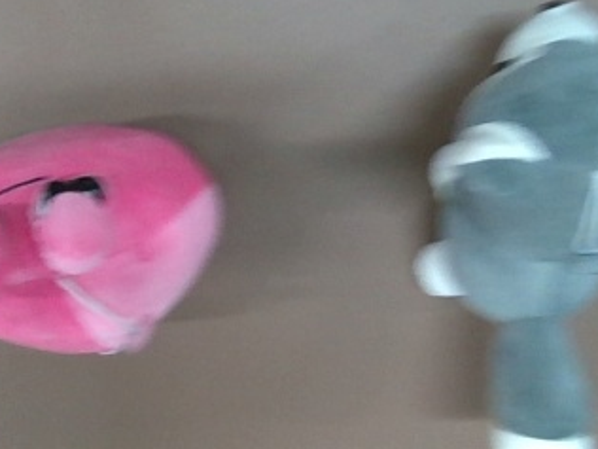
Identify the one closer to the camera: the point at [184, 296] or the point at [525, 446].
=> the point at [525, 446]
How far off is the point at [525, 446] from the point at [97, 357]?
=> roughly 12.3 inches
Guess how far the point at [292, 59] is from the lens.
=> roughly 19.9 inches
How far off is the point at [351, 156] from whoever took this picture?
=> roughly 20.7 inches
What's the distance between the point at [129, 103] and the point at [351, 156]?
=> roughly 6.3 inches
